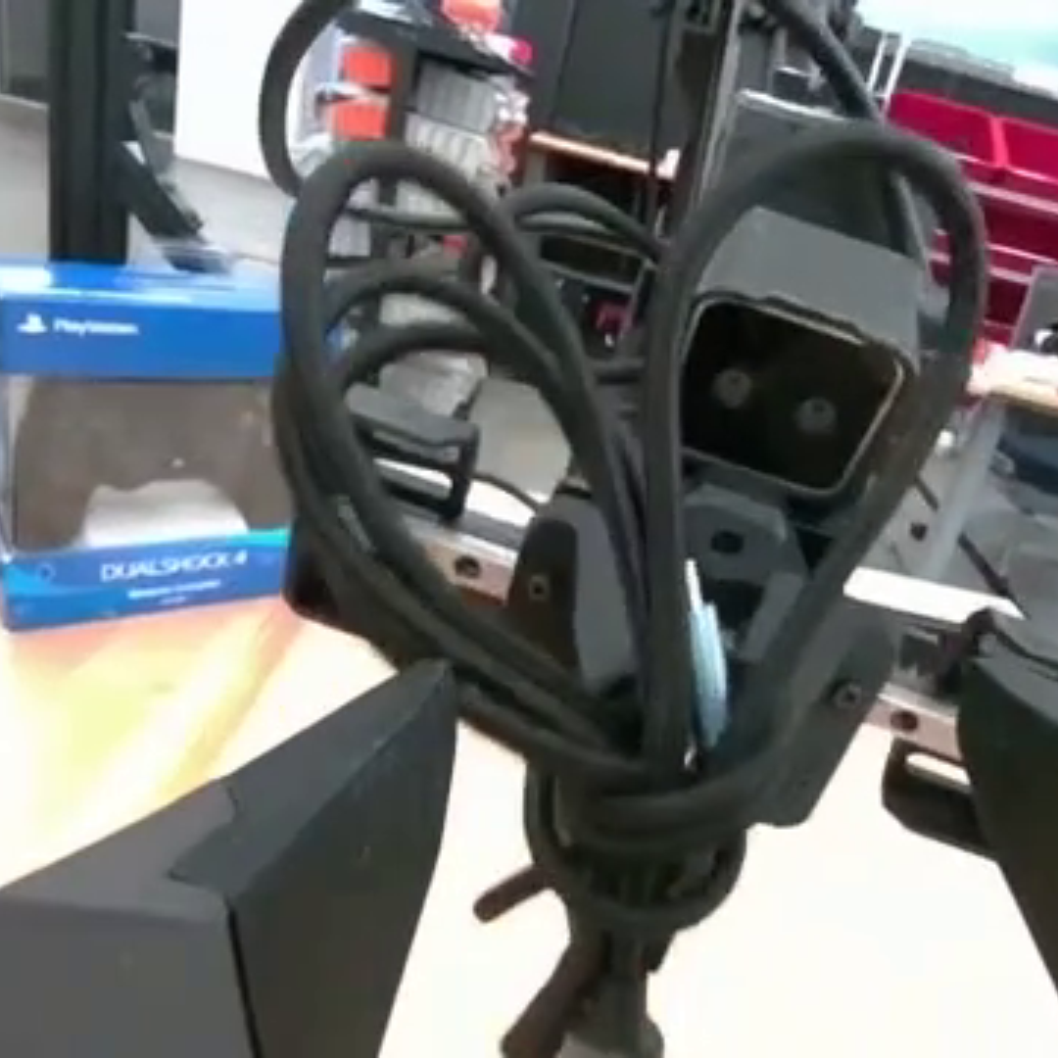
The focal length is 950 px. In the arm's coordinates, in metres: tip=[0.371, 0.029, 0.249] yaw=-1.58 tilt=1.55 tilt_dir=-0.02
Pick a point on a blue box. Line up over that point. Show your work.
Blue box: at (127, 351)
Spot straight below the gripper: below the picture
Gap right in the picture ≈ -0.235 m
Gap up in the picture ≈ 0.370 m
Picture right, in the arm's axes = (cos(yaw), sin(yaw)) = (cos(-1.58), sin(-1.58)) = (-0.009, -1.000)
Picture up, in the arm's axes = (-sin(yaw), cos(yaw)) = (1.000, -0.009)
Move = gap right * picture right + gap up * picture up = -0.235 * (-0.009, -1.000) + 0.370 * (1.000, -0.009) = (0.372, 0.232) m
Goal = tip + move = (0.371, 0.029) + (0.372, 0.232) = (0.743, 0.261) m
Length of the move = sqrt(0.372^2 + 0.232^2) = 0.438 m
Lined up before the move (within 0.02 m)? 0.438 >= 0.02, so no
